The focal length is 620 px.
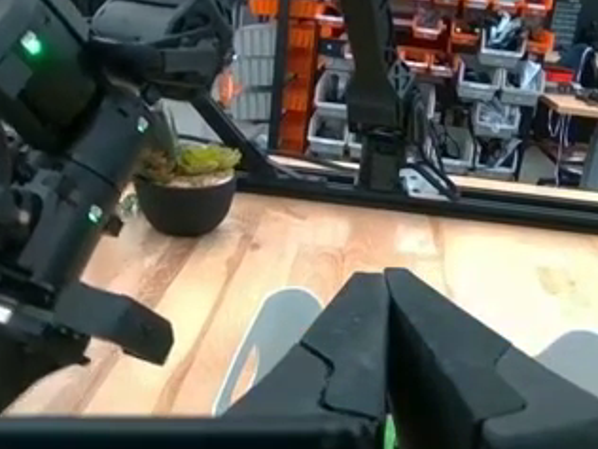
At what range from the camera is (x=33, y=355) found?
29.3 centimetres

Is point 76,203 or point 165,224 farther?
point 165,224

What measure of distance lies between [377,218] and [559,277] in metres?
0.20

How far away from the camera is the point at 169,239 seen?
58.9cm

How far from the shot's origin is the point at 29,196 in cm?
27.8

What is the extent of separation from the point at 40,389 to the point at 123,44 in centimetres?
21.1

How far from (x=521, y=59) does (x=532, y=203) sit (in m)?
1.52

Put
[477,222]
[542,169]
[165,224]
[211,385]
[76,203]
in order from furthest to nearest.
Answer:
[542,169] → [477,222] → [165,224] → [211,385] → [76,203]

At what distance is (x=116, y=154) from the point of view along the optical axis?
30.4cm

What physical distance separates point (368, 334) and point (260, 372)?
0.865ft

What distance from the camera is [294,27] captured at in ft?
8.14

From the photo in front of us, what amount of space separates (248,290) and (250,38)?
2.34m

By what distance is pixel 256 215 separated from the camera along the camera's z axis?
2.184 ft

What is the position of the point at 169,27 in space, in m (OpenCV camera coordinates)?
(-0.068, -0.103, 0.317)

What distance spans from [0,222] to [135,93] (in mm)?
96

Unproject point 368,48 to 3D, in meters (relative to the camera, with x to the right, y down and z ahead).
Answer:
(0.072, -0.183, 0.624)

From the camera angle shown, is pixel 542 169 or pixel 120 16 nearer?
pixel 120 16

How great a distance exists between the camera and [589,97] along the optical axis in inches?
90.37

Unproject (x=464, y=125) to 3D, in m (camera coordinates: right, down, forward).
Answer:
(0.632, -0.377, 2.294)

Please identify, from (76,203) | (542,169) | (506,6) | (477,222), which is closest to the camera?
(76,203)

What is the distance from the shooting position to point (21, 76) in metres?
0.27

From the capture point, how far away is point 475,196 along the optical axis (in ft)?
2.49
